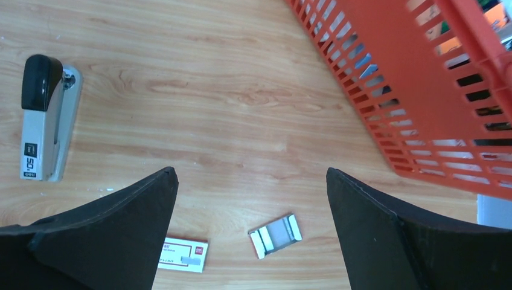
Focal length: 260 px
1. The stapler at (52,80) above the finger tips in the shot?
Yes.
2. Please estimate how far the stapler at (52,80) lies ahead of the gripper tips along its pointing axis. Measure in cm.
Around 16.2 centimeters forward.
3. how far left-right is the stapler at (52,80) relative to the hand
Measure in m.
About 0.226 meters to the left, I think.
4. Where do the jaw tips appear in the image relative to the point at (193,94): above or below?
The jaw tips appear below the point at (193,94) in the image.
